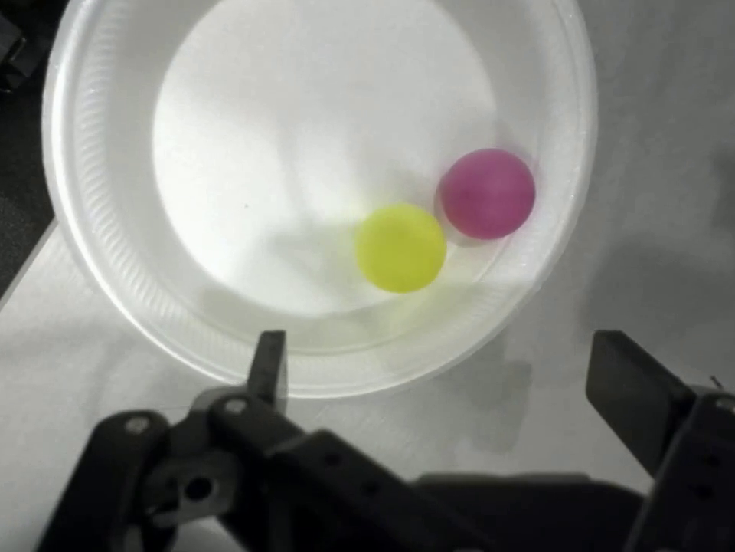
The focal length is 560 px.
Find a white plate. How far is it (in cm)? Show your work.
Pixel: (309, 84)
Edge pixels: (51, 198), (583, 198)
Size in pixels = 583 - 51 = 532 px
Real size ≈ 22.8 cm
Distance from the camera = focal length * real size / size in pixels = 560 * 22.8 / 532 = 24.0 cm
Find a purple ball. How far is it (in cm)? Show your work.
Pixel: (488, 194)
Edge pixels: (457, 229), (520, 159)
Size in pixels = sqrt((520 - 457)^2 + (229 - 159)^2) = 94 px
Real size ≈ 4.0 cm
Distance from the camera = focal length * real size / size in pixels = 560 * 4.0 / 94 = 23.8 cm
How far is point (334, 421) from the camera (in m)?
0.306
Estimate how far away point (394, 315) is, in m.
0.285
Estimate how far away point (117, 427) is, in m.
0.106
